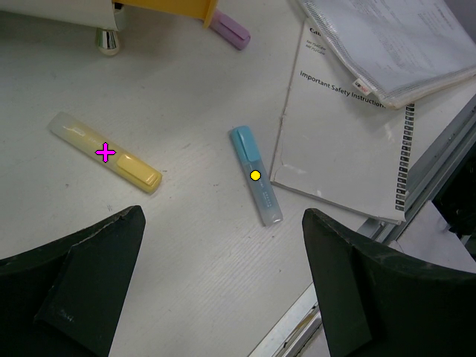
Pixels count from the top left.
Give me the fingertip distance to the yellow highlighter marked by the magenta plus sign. roughly 18.5 cm
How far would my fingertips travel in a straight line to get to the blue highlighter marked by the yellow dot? roughly 18.2 cm
